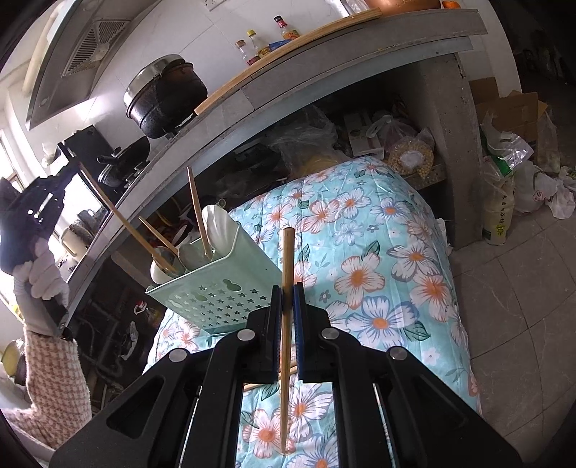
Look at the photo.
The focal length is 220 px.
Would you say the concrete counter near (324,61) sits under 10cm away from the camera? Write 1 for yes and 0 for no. 0
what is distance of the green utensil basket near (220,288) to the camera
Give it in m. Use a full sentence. The green utensil basket near (220,288) sits 0.247m from the camera.
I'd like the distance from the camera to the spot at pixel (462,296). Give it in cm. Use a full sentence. Looking through the camera, the spot at pixel (462,296) is about 55.8cm away.
